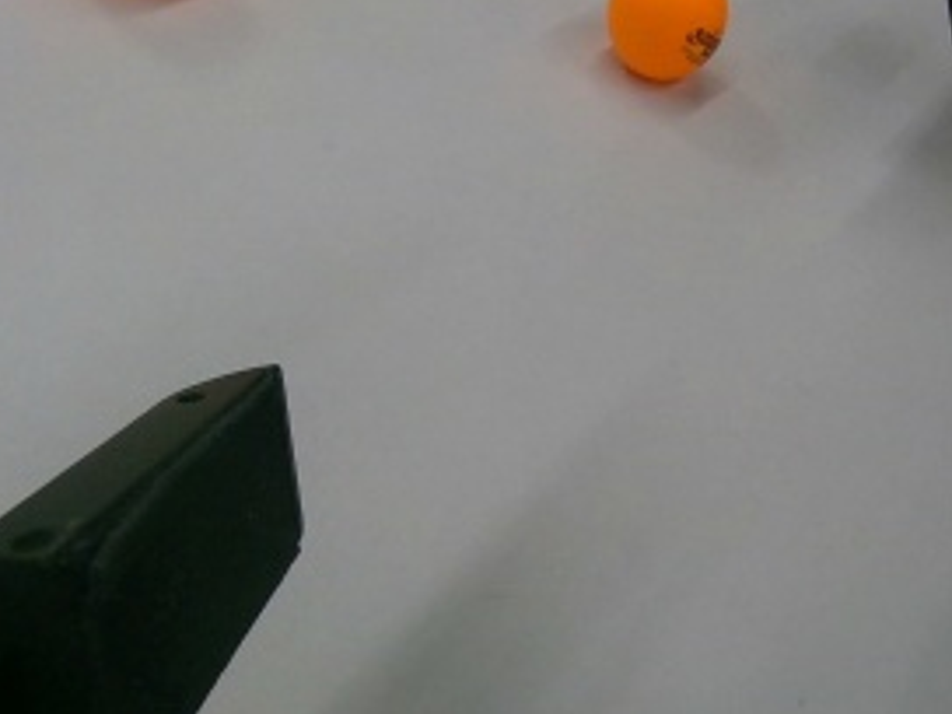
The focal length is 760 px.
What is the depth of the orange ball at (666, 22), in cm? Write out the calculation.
Actual size ≈ 3.7 cm
Edges: (610, 22), (726, 22)
Size in the image = 726 - 610 = 116 px
Distance from the camera = focal length · actual size / size in the image = 760 · 3.7 / 116 = 24.2 cm
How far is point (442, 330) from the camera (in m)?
0.19
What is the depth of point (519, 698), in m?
0.14
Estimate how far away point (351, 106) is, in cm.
22.6
